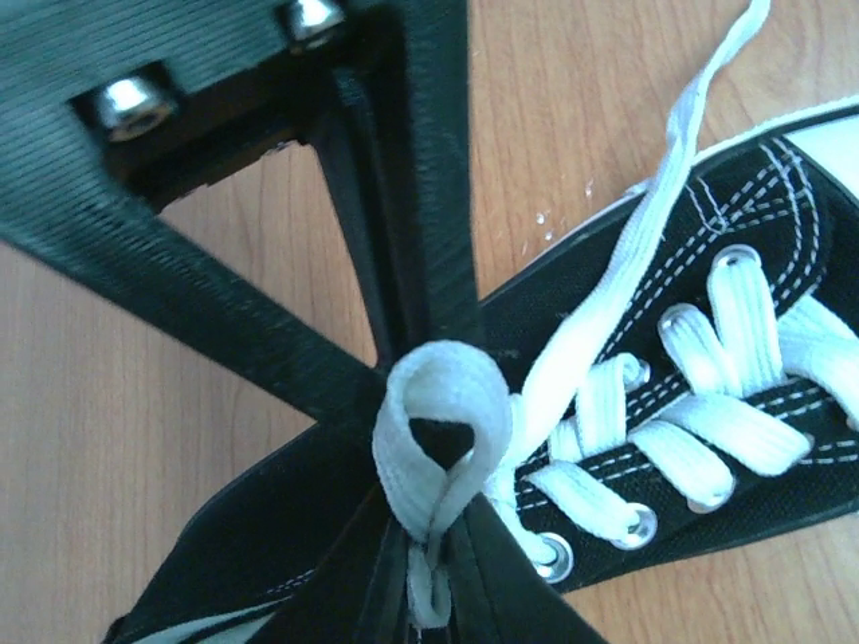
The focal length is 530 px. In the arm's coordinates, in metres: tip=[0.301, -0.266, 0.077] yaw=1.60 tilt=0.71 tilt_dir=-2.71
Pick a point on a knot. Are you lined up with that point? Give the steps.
Knot: at (446, 381)
Spot straight below the gripper: (428, 514)
Offset right in the image ~ 0.010 m
Offset up in the image ~ 0.022 m
Image right, in the arm's axes = (cos(yaw), sin(yaw)) = (cos(1.60), sin(1.60)) = (-0.029, 1.000)
Image up, in the arm's axes = (-sin(yaw), cos(yaw)) = (-1.000, -0.029)
Move = offset right * image right + offset up * image up = 0.010 * (-0.029, 1.000) + 0.022 * (-1.000, -0.029) = (-0.022, 0.009) m
New position = tip + move = (0.301, -0.266) + (-0.022, 0.009) = (0.279, -0.257) m
Length of the move = sqrt((-0.022)**2 + 0.009**2) = 0.024 m
Lined up (within 0.02 m)? 0.024 >= 0.02, so no
